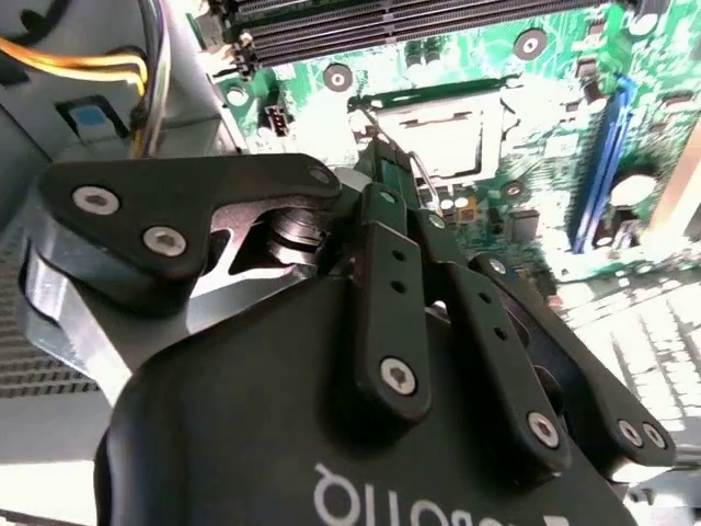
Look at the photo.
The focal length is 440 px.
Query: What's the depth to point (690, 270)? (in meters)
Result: Around 0.266 meters.
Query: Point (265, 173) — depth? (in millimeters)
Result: Around 109 millimeters.
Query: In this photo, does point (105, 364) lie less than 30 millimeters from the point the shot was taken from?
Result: No
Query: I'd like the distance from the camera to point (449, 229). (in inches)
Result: Close to 5.4 inches.
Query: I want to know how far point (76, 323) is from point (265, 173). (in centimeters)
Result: Best guess: 5.4 centimeters.
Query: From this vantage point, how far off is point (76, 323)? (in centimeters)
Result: It's 7.7 centimeters away.
